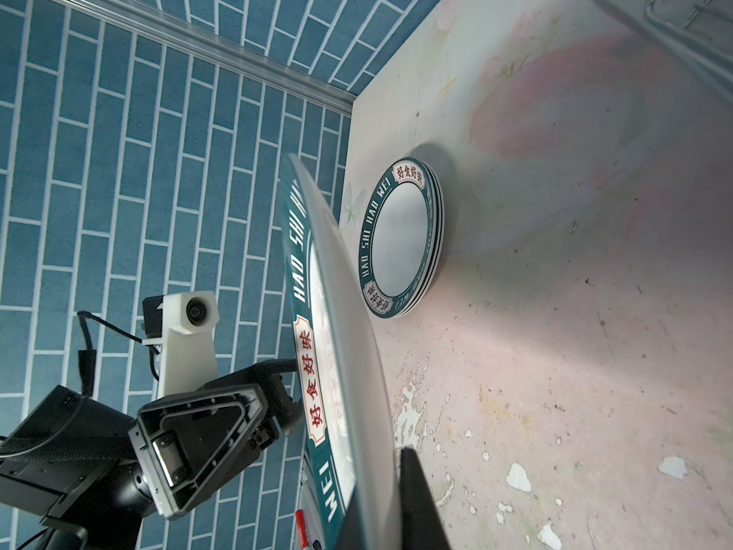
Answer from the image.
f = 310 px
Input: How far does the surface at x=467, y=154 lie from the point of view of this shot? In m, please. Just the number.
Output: 0.315
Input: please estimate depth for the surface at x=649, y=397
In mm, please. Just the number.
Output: 156
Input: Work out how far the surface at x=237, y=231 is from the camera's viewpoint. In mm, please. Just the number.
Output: 636
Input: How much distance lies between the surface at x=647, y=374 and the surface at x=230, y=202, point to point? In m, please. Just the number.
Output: 0.655
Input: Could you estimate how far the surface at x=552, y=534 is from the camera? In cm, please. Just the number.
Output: 19.2
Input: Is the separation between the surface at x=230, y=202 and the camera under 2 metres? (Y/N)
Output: Y.
